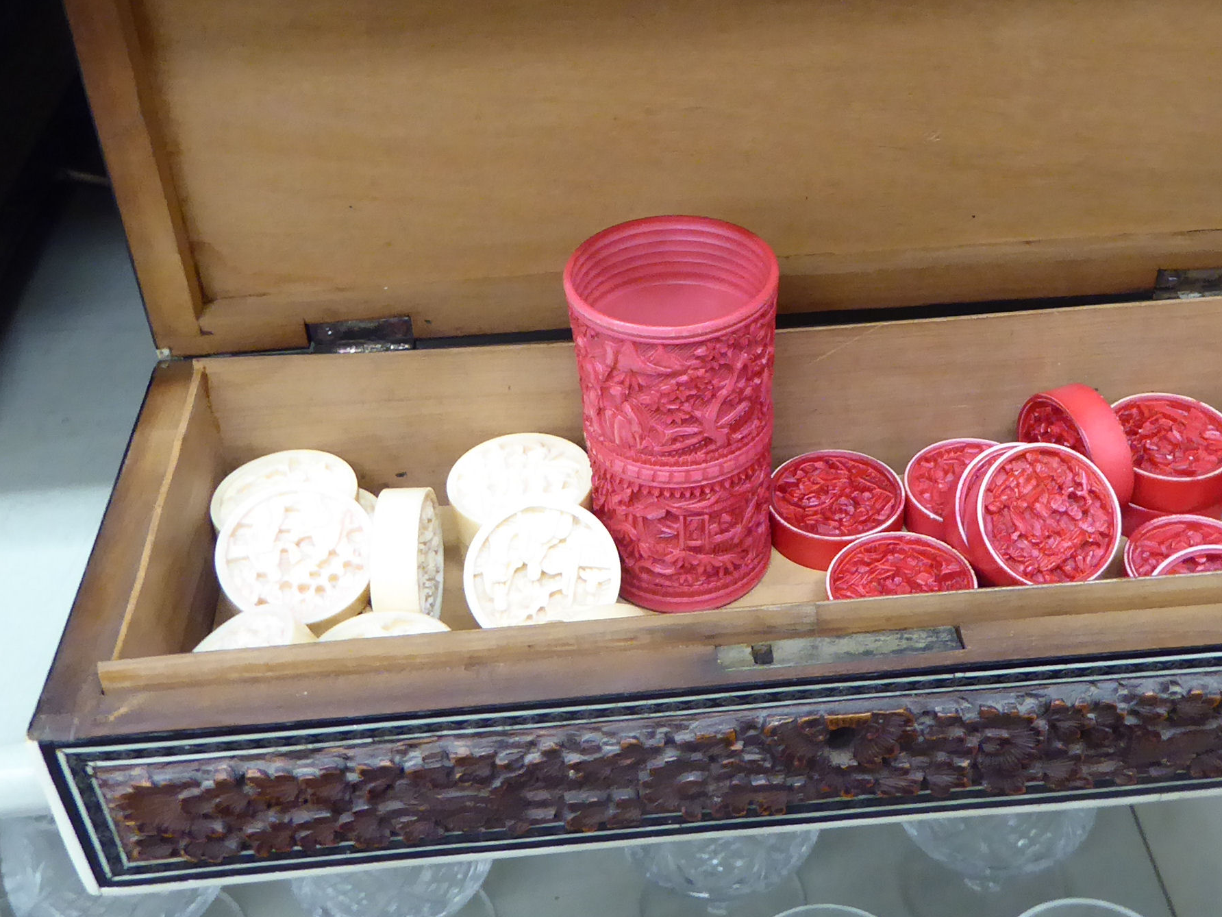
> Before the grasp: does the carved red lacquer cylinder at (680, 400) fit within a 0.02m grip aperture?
No
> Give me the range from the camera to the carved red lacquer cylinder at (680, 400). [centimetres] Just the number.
34.3
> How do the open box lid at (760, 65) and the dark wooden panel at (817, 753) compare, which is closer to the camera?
dark wooden panel
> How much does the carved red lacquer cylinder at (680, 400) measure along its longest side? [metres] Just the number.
0.082
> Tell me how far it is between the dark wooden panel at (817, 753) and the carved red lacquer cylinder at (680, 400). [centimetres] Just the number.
7.5
